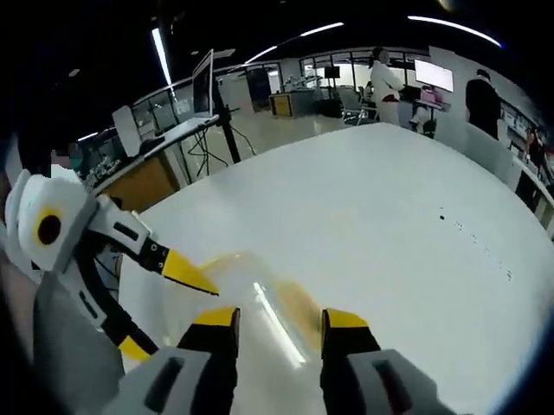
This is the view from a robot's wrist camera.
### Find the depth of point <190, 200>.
0.41 meters

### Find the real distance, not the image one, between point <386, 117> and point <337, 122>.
1.90 meters

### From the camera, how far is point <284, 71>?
4.30 meters

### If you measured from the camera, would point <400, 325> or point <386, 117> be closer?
point <400, 325>

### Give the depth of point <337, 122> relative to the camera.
3.17 meters

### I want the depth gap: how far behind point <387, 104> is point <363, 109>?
0.62 meters

